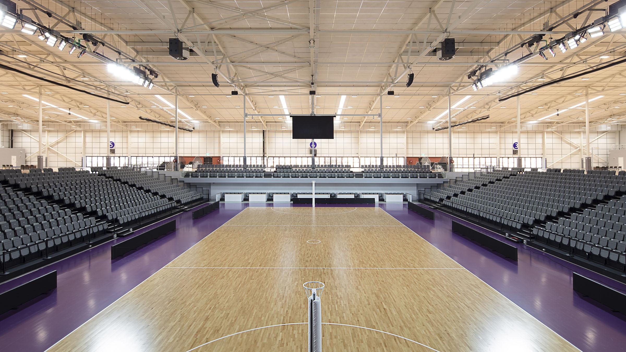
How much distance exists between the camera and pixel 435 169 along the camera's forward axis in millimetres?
24469

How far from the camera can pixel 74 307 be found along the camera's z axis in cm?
594

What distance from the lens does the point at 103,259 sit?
9.09 m

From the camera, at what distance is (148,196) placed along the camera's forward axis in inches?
647

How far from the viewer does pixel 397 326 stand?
517 centimetres

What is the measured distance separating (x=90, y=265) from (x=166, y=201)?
9.39m

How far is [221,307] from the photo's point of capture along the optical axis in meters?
5.95

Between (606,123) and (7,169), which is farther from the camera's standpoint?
(606,123)

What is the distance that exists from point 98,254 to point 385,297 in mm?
9206

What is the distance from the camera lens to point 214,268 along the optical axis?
328 inches

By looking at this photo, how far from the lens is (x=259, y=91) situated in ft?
75.8

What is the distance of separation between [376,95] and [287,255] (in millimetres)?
17888

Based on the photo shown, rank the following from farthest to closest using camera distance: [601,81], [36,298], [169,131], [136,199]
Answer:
[169,131] → [601,81] → [136,199] → [36,298]

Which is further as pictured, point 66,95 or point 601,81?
point 66,95

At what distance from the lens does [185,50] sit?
14.6 m

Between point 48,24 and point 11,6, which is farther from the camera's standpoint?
point 48,24

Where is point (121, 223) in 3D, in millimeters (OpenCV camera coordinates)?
(-8276, 2070, 12523)

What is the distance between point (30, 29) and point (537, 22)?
1883 centimetres

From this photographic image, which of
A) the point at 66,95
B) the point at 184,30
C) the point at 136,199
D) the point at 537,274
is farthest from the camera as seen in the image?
the point at 66,95

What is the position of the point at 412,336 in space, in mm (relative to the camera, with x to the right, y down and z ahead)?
(1670, 2695, 4859)

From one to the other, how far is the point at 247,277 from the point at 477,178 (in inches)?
702

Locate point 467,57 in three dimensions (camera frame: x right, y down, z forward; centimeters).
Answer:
(856, -657, 1600)

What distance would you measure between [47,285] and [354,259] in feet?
25.2
